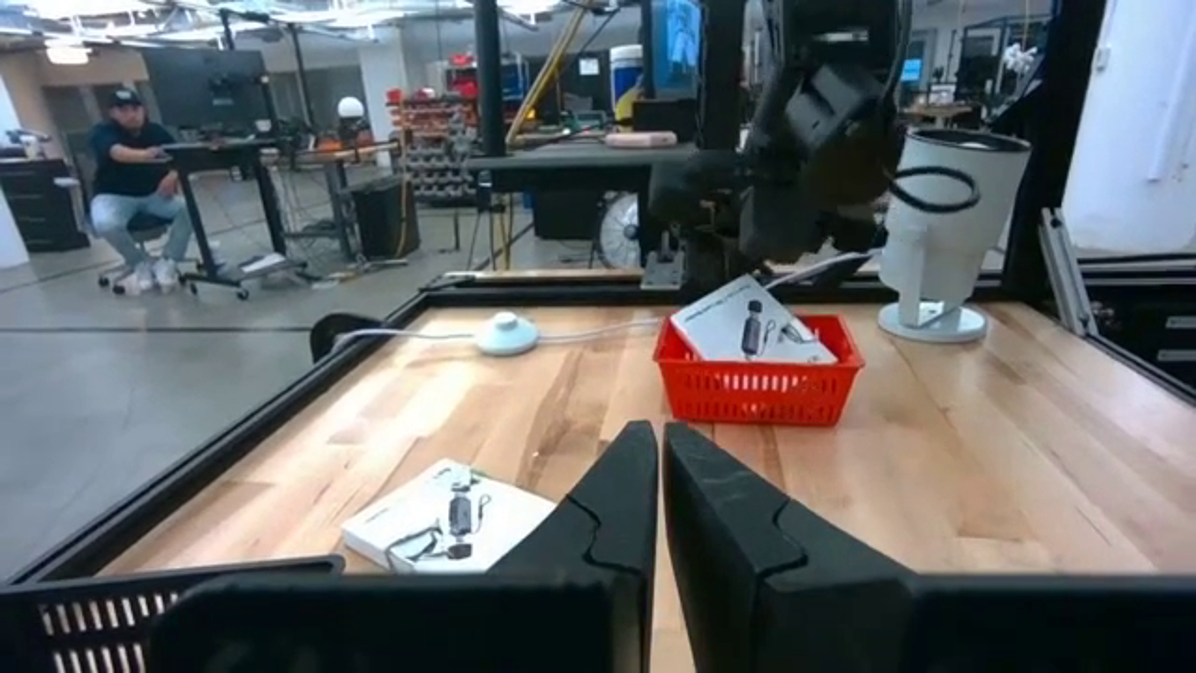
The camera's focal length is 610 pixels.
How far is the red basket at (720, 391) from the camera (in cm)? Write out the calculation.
Actual span ≈ 15.0 cm
Edges: (662, 370), (858, 370)
Span in pixels = 858 - 662 = 196 px
Distance = focal length · actual span / span in pixels = 610 · 15.0 / 196 = 46.7 cm
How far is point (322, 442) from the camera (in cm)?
50.8
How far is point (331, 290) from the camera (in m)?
3.296
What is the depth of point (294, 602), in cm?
3.4
